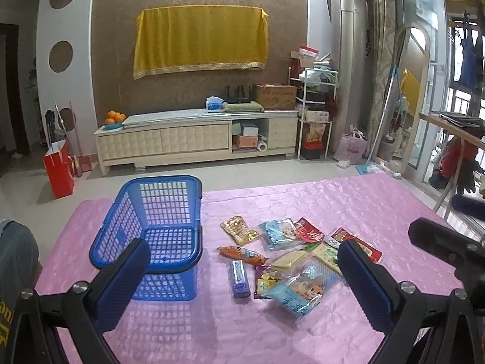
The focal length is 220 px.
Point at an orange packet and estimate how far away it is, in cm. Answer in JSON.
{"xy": [242, 254], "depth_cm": 43.0}
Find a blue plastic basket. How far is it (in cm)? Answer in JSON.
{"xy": [156, 232], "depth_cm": 50.8}
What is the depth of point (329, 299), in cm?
34.4
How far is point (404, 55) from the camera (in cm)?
157.4
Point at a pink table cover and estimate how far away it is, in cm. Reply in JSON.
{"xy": [239, 347], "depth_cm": 26.8}
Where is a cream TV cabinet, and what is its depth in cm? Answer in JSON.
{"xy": [196, 138], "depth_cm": 174.3}
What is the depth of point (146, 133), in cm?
161.7
